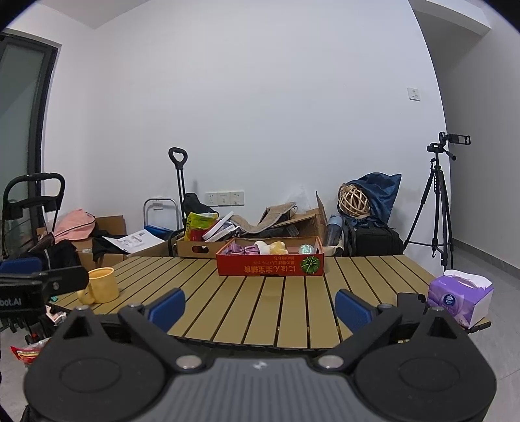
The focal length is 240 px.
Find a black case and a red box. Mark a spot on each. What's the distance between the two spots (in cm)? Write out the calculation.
Black case: pixel (372, 241), depth ≈ 101.9 cm
Red box: pixel (293, 264), depth ≈ 70.8 cm
Gap across the image ≈ 41.9 cm
Depth gap = 101.9 - 70.8 = 31.1 cm
Straight-line distance = √(gap across the image² + depth gap²) = √(41.9² + 31.1²) = 52.2 cm
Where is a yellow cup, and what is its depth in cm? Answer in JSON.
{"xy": [101, 289], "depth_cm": 53.8}
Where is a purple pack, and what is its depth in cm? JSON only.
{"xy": [464, 295], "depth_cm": 34.4}
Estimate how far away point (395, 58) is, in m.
1.122
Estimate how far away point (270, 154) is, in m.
1.415
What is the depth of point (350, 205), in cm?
122.8
